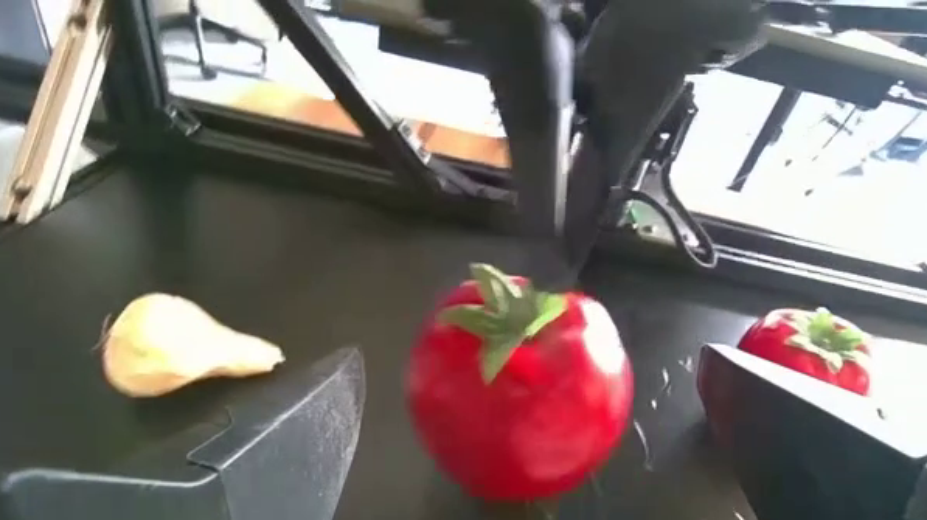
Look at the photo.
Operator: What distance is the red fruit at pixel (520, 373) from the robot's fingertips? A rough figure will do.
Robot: 3cm in a straight line.
